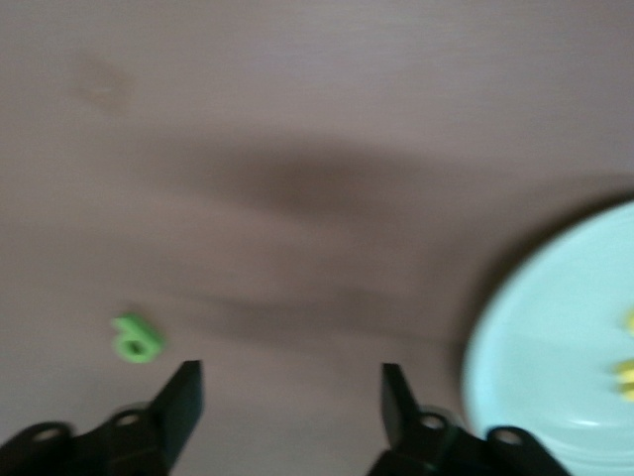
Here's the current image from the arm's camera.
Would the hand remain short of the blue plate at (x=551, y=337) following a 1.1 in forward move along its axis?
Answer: yes
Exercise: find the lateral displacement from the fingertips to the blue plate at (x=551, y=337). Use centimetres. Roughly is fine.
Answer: 14 cm to the right
